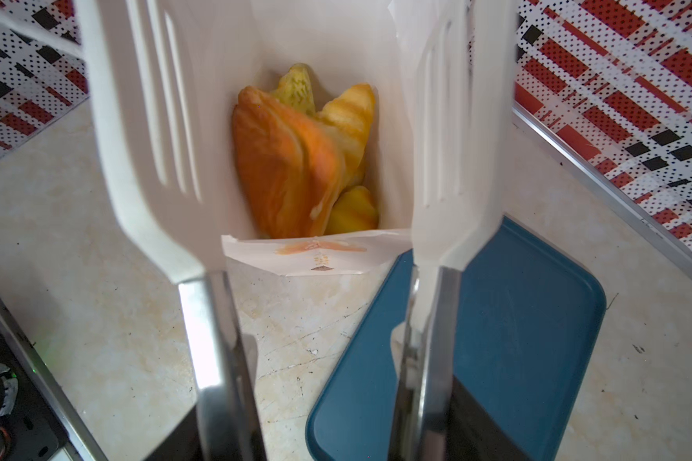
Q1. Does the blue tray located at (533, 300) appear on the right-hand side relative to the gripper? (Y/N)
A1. Y

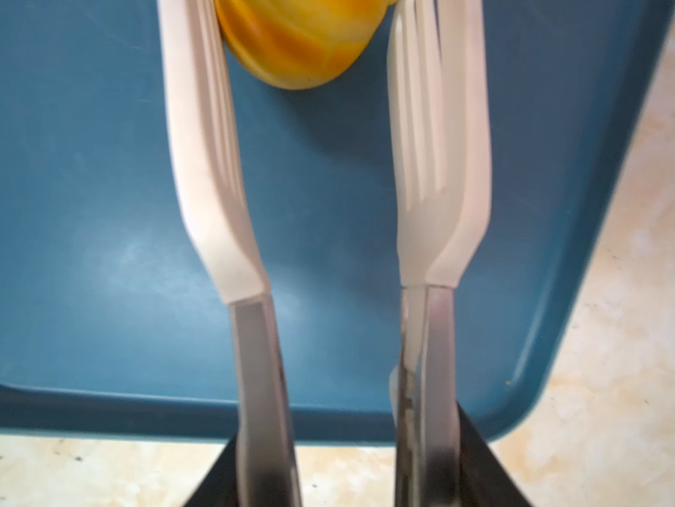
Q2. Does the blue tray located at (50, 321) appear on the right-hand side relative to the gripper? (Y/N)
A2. N

